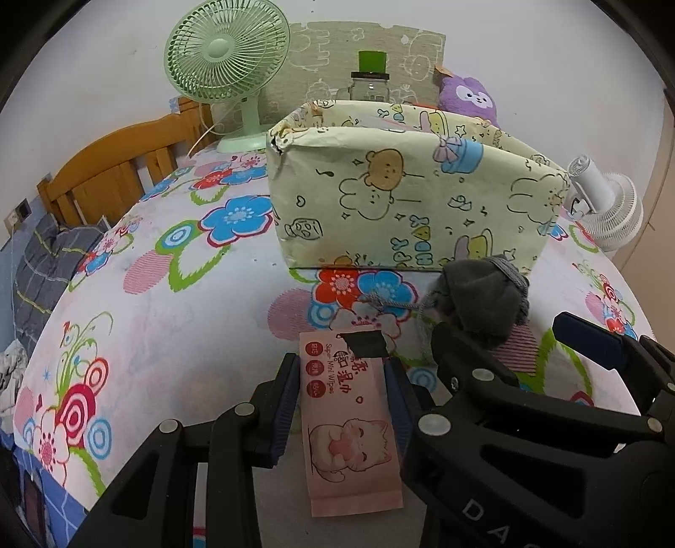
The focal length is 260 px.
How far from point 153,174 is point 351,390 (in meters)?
0.795

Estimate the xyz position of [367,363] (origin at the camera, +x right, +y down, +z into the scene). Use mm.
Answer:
(13, 32, 118)

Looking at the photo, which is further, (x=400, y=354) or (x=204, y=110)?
(x=204, y=110)

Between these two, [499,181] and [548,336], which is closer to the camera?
[499,181]

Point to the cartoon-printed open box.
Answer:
(401, 202)

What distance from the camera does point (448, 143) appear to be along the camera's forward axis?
105 millimetres

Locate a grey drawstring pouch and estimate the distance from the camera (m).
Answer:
[481, 304], 0.124 m

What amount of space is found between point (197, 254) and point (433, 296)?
0.625 ft

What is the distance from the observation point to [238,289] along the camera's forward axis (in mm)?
171

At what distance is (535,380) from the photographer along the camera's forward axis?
0.119m

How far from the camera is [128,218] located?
10.25 inches

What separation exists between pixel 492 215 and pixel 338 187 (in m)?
0.096

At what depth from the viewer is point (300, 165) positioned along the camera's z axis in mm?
116

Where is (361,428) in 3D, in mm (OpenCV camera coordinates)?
(9, 56, 98)

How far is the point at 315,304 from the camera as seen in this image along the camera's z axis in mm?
162

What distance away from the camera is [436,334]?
10.7 centimetres

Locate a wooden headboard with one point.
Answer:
(106, 169)

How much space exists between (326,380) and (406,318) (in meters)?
0.067

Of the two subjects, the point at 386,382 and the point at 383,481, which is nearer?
the point at 383,481

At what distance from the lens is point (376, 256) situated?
16.6 cm
